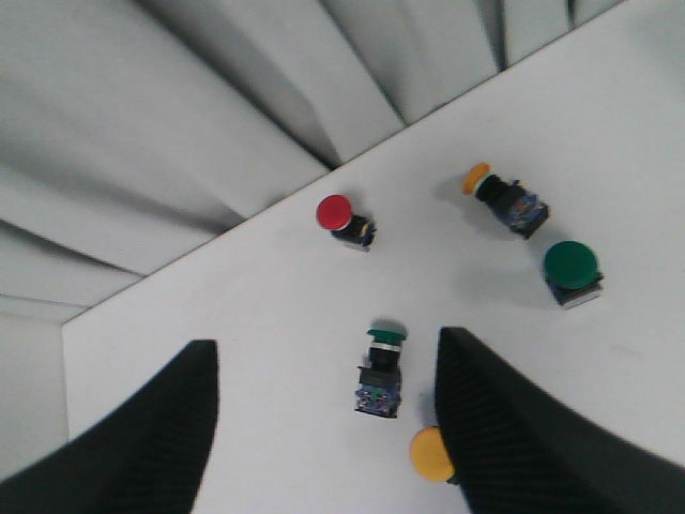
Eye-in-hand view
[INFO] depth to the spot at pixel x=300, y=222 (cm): 63
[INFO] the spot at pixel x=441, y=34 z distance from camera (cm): 49
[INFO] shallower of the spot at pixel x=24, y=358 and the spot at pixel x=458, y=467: spot at pixel x=458, y=467
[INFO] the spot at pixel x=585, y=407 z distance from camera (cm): 44
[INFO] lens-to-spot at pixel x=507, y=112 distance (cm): 56
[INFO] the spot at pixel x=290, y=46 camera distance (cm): 43
